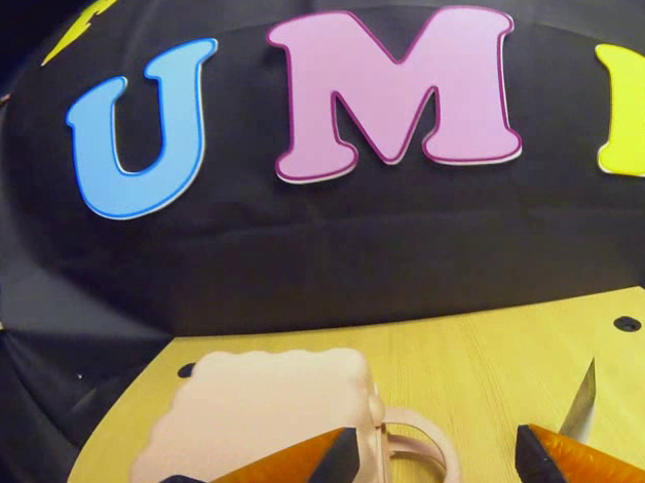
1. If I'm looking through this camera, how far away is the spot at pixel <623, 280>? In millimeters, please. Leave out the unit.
441
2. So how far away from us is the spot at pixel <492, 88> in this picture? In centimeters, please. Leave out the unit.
39.2
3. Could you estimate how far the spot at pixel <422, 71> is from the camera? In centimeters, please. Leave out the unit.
40.2
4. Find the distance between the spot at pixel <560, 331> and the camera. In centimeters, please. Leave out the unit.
41.8
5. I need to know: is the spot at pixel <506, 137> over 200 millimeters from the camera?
yes
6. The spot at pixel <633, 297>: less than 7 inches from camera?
no
